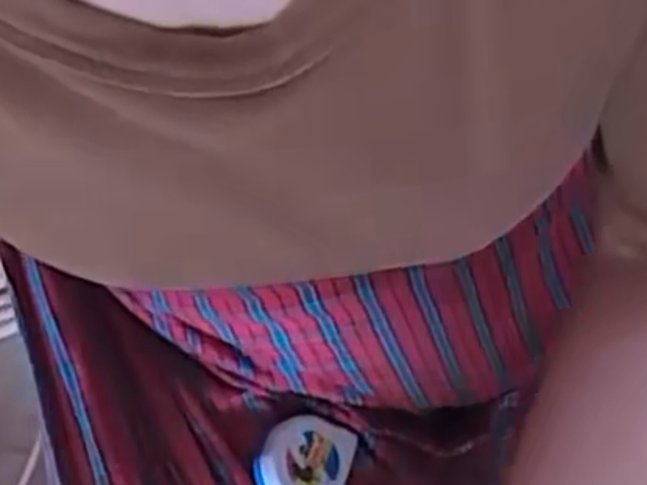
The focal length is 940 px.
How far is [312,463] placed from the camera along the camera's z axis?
50.1 centimetres

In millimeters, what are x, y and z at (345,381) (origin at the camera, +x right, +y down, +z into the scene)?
(12, 73, 487)

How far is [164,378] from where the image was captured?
50.8 centimetres

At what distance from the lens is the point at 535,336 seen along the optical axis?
0.494 meters

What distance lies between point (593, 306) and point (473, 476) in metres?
0.241

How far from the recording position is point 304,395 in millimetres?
518

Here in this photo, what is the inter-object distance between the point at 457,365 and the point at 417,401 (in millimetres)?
30

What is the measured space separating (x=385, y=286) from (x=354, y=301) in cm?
1.7

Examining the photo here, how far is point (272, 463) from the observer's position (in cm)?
49.2

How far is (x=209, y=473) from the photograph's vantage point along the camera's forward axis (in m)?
0.493

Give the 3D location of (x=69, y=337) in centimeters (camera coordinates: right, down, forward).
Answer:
(-12.9, 5.0, 49.1)

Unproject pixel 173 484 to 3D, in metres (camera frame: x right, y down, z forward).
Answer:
(-0.077, 0.126, 0.486)

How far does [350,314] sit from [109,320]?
13.9cm

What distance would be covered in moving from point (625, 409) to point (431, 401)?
0.558 feet

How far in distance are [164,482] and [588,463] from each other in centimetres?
23.4

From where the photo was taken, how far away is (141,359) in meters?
0.506

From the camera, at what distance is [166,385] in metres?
0.506

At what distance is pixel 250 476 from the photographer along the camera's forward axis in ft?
1.648
